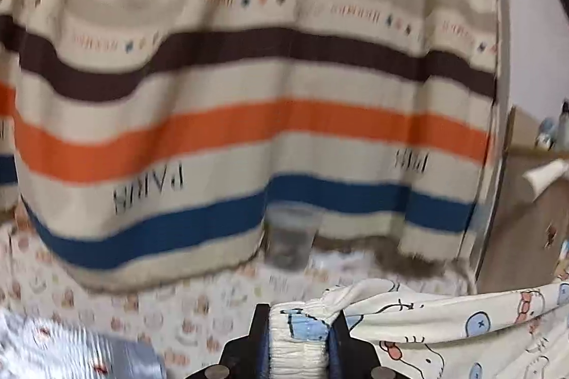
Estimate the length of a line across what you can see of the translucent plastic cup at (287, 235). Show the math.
True size ≈ 8.4 cm
Edge pixels: (266, 229), (312, 242)
Size in pixels = √((312 - 266)² + (242 - 229)²) = 48 px
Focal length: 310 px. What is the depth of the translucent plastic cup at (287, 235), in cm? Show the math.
Distance from the camera = focal length · true size / size in pixels = 310 · 8.4 / 48 = 54.2 cm
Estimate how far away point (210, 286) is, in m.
0.52
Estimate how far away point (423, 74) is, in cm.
50.2
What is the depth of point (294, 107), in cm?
51.7
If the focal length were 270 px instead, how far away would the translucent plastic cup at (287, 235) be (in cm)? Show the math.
Distance from the camera = focal length · true size / size in pixels = 270 · 8.4 / 48 = 47.2 cm
